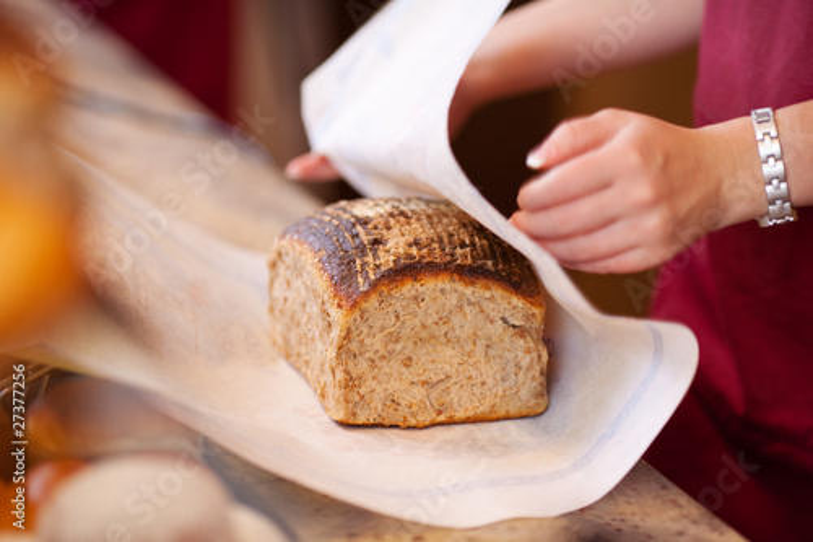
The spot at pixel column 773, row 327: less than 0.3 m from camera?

no

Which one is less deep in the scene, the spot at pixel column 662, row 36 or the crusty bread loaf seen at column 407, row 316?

the crusty bread loaf seen at column 407, row 316

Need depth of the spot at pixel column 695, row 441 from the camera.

0.681 m

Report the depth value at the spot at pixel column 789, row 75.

0.632 m

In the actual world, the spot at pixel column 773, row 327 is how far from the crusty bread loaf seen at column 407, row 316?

0.216 m

